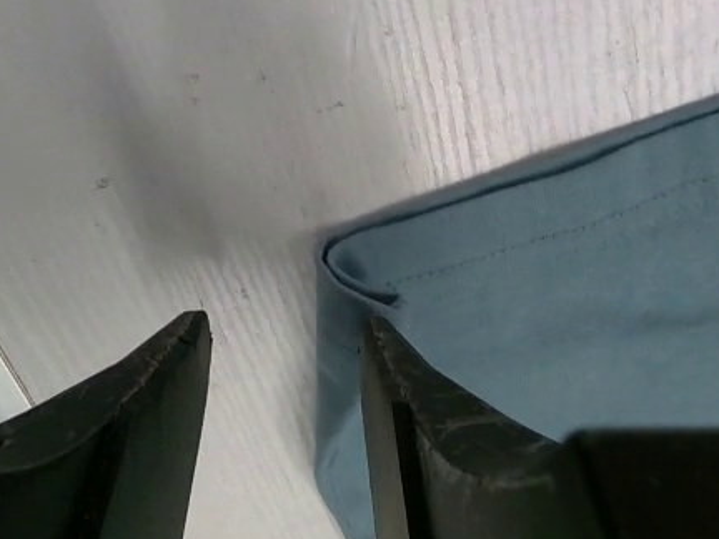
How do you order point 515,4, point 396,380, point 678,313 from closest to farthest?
point 396,380
point 515,4
point 678,313

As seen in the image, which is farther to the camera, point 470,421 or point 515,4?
point 515,4

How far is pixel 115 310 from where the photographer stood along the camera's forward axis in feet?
0.56

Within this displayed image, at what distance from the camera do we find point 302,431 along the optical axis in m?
0.20

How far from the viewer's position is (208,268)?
0.17 meters

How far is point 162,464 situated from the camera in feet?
0.32

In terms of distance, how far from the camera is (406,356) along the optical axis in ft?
0.36

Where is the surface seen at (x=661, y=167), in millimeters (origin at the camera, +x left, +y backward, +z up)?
(-75, -168, 26)

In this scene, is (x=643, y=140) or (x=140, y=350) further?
(x=643, y=140)

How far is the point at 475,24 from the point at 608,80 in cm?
3.6

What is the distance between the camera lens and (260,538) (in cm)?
21.3

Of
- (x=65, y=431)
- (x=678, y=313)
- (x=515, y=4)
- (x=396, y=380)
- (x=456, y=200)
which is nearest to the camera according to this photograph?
(x=65, y=431)

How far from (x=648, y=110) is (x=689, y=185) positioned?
2.4cm

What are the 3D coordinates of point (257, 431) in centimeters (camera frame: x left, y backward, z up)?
(3.0, -19.3, -4.8)

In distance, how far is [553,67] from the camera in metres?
0.15

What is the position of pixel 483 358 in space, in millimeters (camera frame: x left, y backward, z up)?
(-34, -187, -25)

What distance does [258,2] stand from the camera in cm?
14.0

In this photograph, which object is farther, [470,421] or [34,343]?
[34,343]

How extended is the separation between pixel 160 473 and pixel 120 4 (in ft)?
0.33

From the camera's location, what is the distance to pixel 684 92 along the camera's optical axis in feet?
0.53

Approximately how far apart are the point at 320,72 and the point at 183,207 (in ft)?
0.15

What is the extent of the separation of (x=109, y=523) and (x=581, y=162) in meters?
0.14

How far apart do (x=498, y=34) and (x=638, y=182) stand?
53 mm
